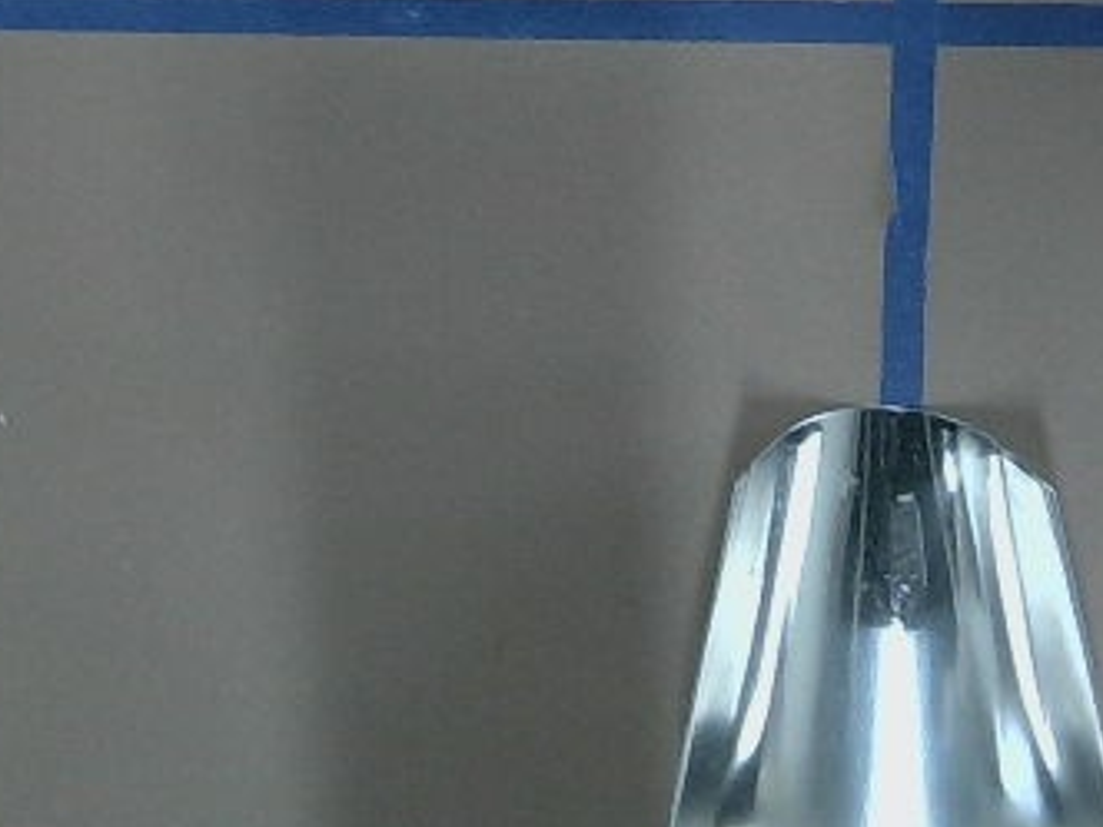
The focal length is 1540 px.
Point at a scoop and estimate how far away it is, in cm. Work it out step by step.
Location: (895, 815)
Opposite edges: (692, 715), (1098, 715)
Apparent size = 1098 - 692 = 406 px
Actual size ≈ 8.9 cm
Distance from the camera = focal length · actual size / apparent size = 1540 · 8.9 / 406 = 33.8 cm
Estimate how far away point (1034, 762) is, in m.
0.333
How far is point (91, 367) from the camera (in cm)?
38.0
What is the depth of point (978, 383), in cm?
35.7
